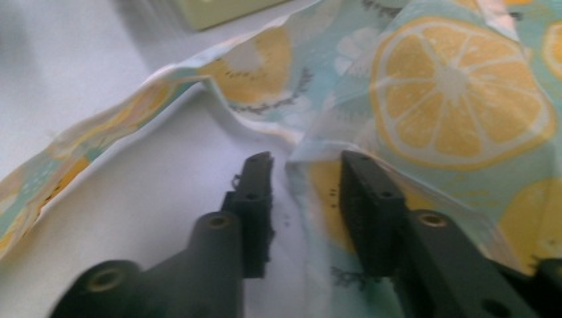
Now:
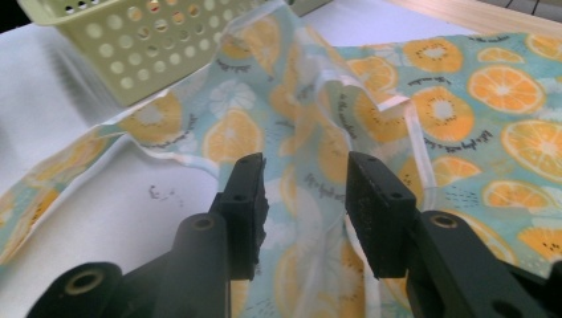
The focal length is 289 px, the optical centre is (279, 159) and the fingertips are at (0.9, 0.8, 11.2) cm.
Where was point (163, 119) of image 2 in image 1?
[262, 68]
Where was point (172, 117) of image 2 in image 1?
[276, 66]
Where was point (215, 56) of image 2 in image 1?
out of view
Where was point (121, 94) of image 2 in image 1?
[194, 11]
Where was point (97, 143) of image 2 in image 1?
[160, 91]
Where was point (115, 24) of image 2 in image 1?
out of view
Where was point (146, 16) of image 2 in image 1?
out of view
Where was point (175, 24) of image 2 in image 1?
out of view
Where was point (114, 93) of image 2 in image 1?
[184, 8]
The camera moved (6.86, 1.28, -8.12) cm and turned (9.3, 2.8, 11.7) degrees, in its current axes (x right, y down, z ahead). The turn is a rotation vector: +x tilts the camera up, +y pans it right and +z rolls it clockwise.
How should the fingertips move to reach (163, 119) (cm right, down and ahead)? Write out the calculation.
In image 1: (262, 68)
Lens distortion: small
Corrected for the turn = (262, 68) rotated by (-9.3, -2.8, -11.7) degrees = (236, 123)
Parallax in x = 236 − 163 = 73 px
Pixels from centre = 236 − 279 = -43 px
Depth = (focal length × move right − pixels from centre × move ahead) / parallax = (289 × 6.86 − (-43) × (-8.12)) / 73 = (1982.54 − 349.16) / 73 = 1633.38 / 73 = 22.4 cm
Right of the camera = (x − centre x) × depth / focal length = (163 − 279) × 22.4 / 289 = -9.0 cm
Down from the camera = (y − centre y) × depth / focal length = (119 − 159) × 22.4 / 289 = -3.1 cm
Offset = (right, down, depth) − fingertips = (-9.0, -3.1, 22.4) − (0.9, 0.8, 11.2) = (-9.9, -3.9, 11.2) cm
Between the fingers? no
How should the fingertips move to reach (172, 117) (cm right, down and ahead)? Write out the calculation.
In image 1: (276, 66)
Lens distortion: small
Corrected for the turn = (276, 66) rotated by (-9.3, -2.8, -11.7) degrees = (249, 119)
Parallax in x = 249 − 172 = 77 px
Pixels from centre = 249 − 279 = -30 px
Depth = (focal length × move right − pixels from centre × move ahead) / parallax = (289 × 6.86 − (-30) × (-8.12)) / 77 = (1982.54 − 243.6) / 77 = 1738.94 / 77 = 22.6 cm
Right of the camera = (x − centre x) × depth / focal length = (172 − 279) × 22.6 / 289 = -8.4 cm
Down from the camera = (y − centre y) × depth / focal length = (117 − 159) × 22.6 / 289 = -3.3 cm
Offset = (right, down, depth) − fingertips = (-8.4, -3.3, 22.6) − (0.9, 0.8, 11.2) = (-9.3, -4.1, 11.4) cm
Between the fingers? no
